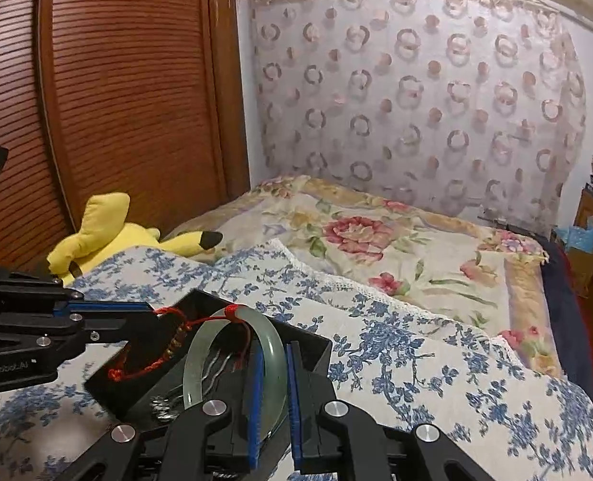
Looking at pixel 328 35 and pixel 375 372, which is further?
pixel 328 35

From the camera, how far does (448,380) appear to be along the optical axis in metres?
0.21

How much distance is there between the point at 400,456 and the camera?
60 millimetres

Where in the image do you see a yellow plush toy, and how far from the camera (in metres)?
[109,238], 0.585 metres

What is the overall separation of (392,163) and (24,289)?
200.3 centimetres

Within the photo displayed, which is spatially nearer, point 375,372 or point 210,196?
point 375,372

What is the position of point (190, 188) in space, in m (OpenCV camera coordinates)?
(-0.434, -0.224, 1.163)

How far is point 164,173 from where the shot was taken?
1.02 metres

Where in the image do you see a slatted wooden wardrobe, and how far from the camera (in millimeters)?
(109, 76), 695 millimeters

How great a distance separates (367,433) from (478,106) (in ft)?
6.47

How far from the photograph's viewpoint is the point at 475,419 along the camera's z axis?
0.569 ft

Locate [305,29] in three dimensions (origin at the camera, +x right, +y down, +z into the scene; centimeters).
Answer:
(9.0, -148.3, 167.0)

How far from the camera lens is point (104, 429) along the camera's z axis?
0.540 feet

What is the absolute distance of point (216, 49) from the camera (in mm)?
1057

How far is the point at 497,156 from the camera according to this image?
1.49m

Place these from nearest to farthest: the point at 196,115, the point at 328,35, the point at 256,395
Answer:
the point at 256,395
the point at 196,115
the point at 328,35

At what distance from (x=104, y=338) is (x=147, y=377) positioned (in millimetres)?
103

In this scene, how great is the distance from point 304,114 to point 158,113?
4.168ft

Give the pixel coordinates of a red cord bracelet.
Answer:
[152, 343]

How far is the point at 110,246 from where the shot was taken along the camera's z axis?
585 millimetres
